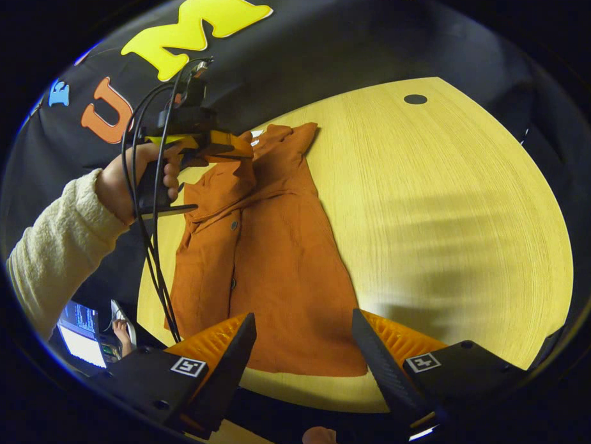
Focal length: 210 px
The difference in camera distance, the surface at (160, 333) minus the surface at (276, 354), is 19.2 cm.
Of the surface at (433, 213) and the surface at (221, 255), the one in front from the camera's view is the surface at (433, 213).
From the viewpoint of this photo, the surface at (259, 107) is 54.1 cm away.
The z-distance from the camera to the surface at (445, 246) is 19.8 cm.
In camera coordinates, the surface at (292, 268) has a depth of 29.9 cm.
